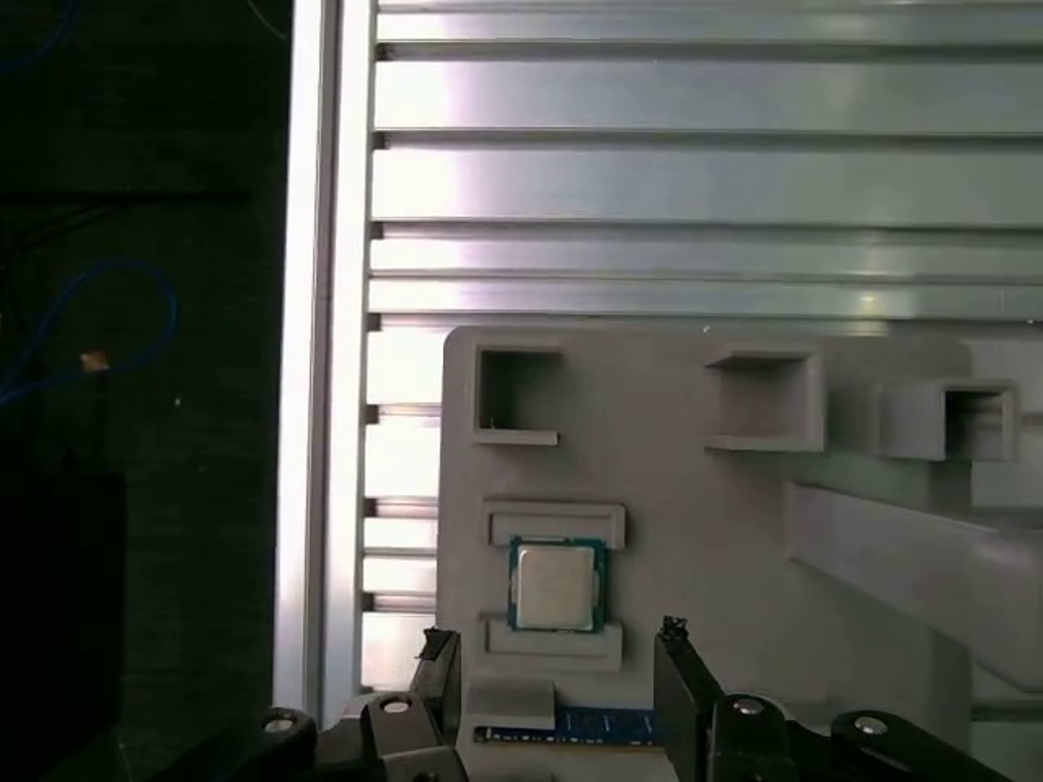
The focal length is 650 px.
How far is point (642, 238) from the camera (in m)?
0.28
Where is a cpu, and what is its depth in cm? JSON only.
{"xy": [558, 587], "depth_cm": 25.1}
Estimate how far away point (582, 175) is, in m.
0.28
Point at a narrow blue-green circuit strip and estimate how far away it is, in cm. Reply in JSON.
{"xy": [554, 727], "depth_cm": 24.5}
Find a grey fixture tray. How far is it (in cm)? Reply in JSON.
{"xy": [734, 536], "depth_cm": 26.4}
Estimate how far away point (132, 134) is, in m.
1.17
